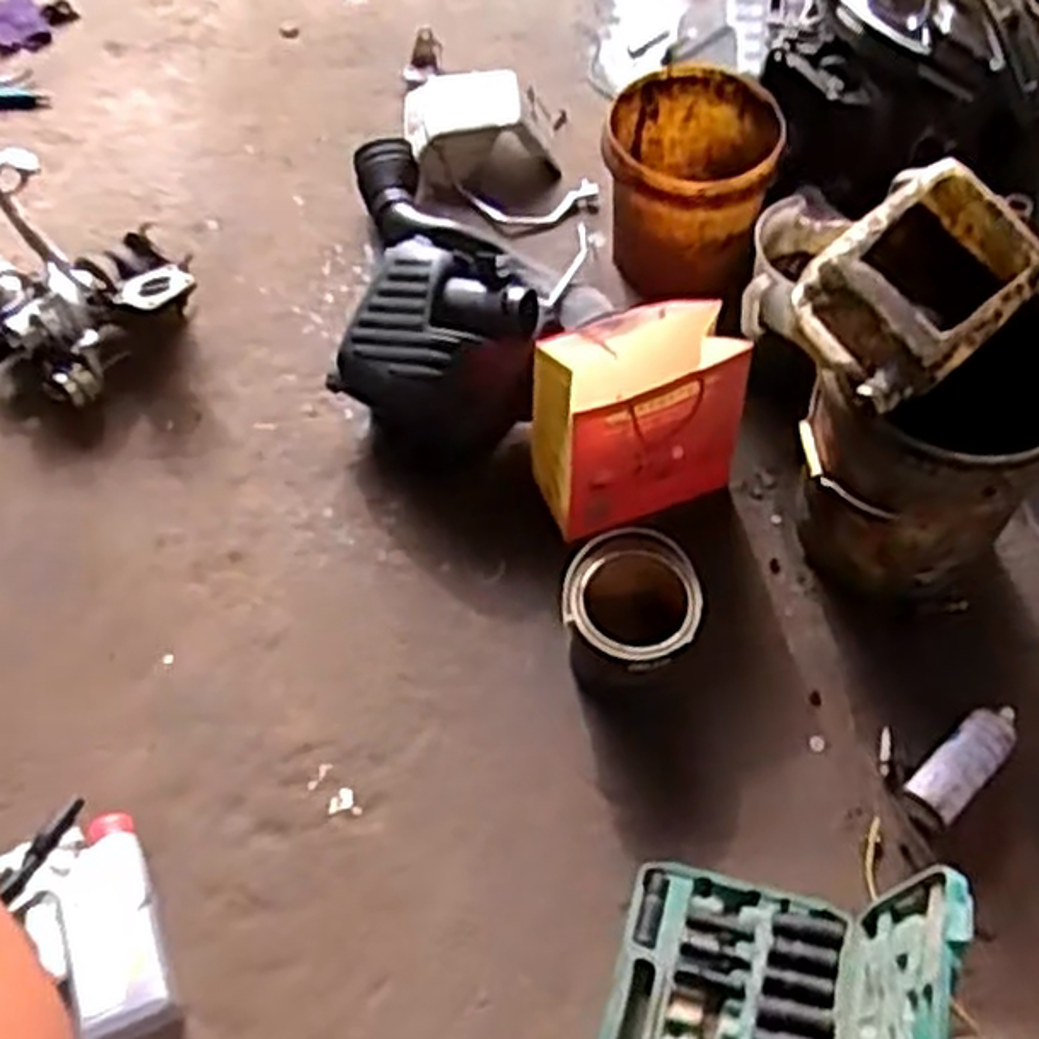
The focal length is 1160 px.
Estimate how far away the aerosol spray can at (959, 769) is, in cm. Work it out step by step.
Opposite edges: (1014, 711), (912, 818)
Physical size ≈ 18.5 cm
Size in pixels = √((1014 - 912)² + (818 - 711)²) = 148 px
Depth = focal length · physical size / size in pixels = 1160 · 18.5 / 148 = 145.0 cm
